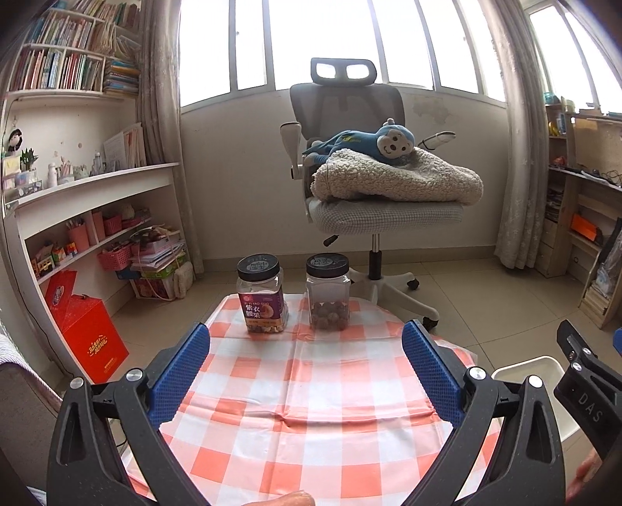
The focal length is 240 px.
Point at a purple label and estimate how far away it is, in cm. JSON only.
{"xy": [262, 299], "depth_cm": 50.4}
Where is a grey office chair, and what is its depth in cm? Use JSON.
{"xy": [369, 209], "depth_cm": 57.6}
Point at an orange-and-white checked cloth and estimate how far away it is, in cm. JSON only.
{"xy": [311, 389], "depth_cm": 38.8}
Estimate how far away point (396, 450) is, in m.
0.25
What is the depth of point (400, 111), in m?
0.87
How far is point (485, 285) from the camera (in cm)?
104.8
